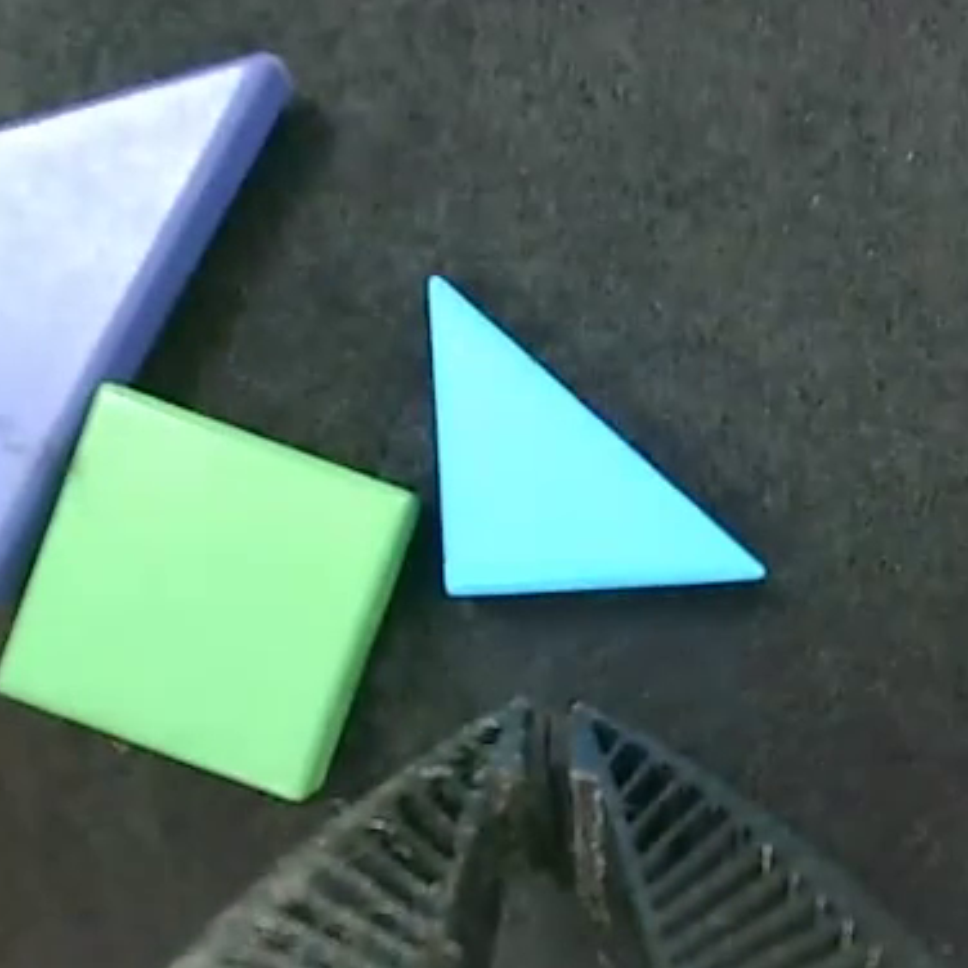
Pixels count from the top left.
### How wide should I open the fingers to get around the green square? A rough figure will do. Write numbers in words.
Four centimetres.

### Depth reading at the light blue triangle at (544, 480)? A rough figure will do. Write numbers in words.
Thirteen centimetres.

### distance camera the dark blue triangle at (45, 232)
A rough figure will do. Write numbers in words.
Thirteen centimetres.

